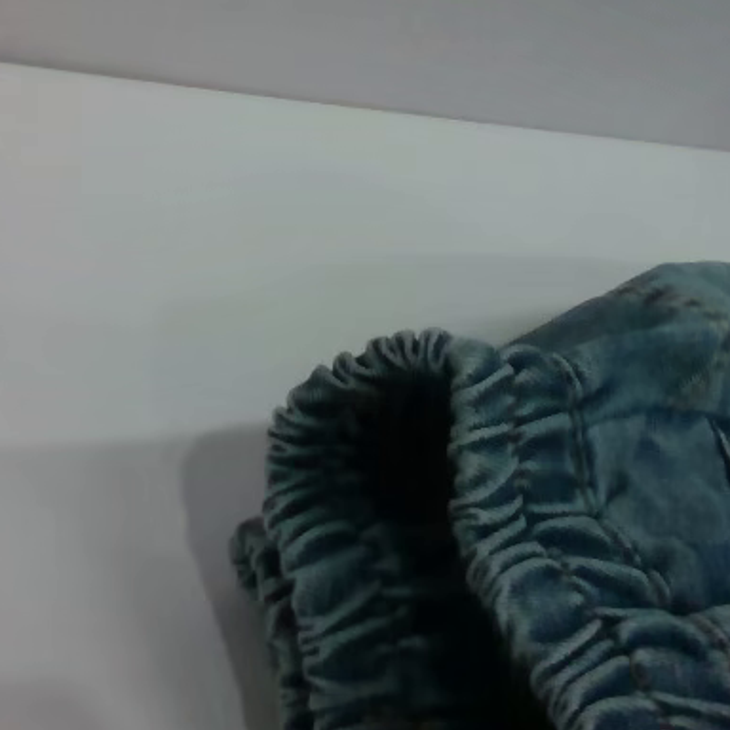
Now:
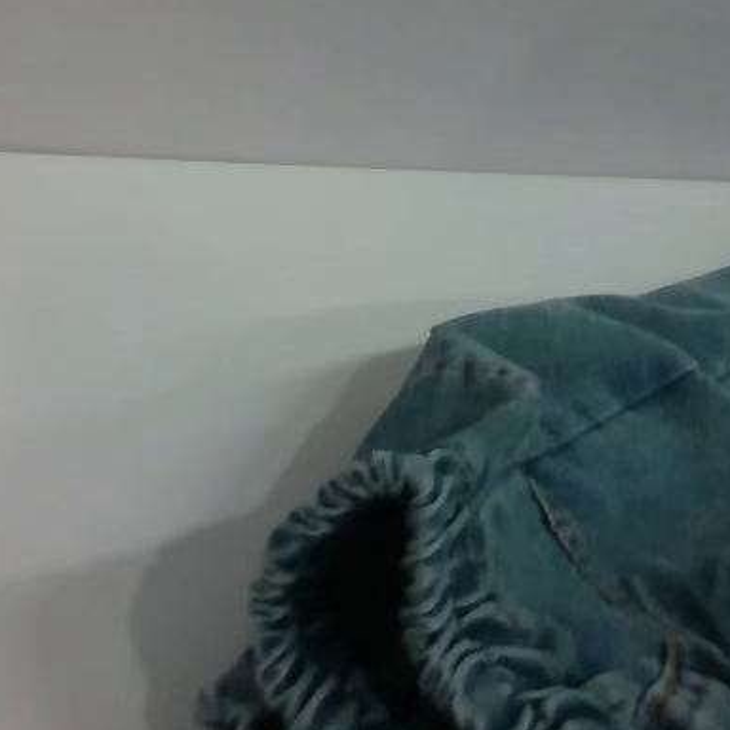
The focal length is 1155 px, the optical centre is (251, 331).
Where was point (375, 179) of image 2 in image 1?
[620, 135]
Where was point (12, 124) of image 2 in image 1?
[265, 52]
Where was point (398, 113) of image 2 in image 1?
[655, 62]
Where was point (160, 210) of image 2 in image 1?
[402, 149]
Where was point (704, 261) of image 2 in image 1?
out of view
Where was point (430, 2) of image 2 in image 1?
out of view
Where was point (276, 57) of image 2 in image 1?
out of view
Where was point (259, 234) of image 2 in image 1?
[500, 180]
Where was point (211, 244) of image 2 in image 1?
[452, 186]
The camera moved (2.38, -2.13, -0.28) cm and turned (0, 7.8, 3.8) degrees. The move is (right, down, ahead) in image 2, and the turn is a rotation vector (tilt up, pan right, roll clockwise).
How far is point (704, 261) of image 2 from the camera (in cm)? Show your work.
Match in image 1: out of view, so can't triangulate
Estimated depth ≈ 52.4 cm
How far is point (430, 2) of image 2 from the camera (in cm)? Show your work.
Match in image 1: out of view, so can't triangulate
Estimated depth ≈ 39.2 cm
